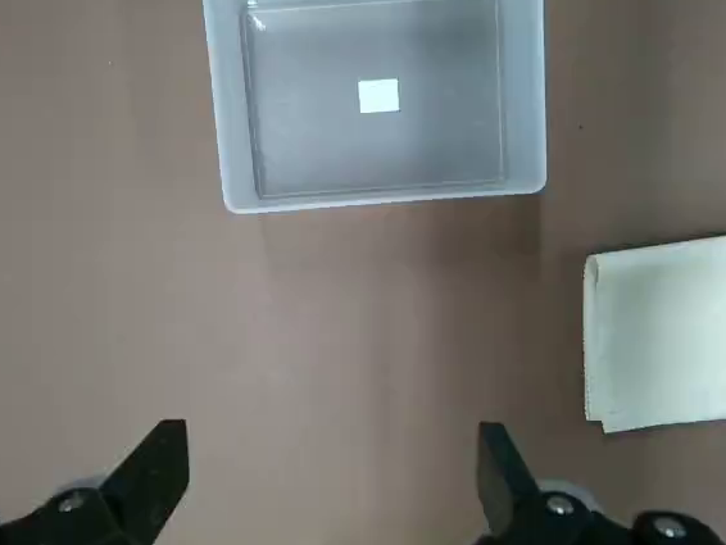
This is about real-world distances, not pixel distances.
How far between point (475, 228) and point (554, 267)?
0.358 ft

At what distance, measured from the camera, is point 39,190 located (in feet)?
1.94

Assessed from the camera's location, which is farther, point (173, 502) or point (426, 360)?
point (426, 360)

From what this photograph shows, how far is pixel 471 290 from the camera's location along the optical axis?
24.00 inches

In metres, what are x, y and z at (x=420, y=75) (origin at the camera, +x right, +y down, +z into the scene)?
(0.066, -0.230, 0.575)

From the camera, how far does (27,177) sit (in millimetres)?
589

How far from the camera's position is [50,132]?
0.58m

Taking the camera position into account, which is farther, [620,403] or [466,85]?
[620,403]

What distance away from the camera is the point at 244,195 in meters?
0.55

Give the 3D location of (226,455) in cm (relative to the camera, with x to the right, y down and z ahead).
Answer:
(-17.6, 23.7, 64.2)

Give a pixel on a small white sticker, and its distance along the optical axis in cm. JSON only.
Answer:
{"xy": [379, 96], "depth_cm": 57.8}

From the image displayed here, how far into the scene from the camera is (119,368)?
0.62 m

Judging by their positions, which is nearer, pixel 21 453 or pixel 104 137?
pixel 104 137

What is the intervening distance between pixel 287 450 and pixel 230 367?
0.13 m

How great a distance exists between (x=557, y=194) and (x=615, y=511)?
0.42 m

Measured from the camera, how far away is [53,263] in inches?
23.79

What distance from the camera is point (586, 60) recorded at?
0.57 m

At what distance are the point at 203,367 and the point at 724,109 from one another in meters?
0.70
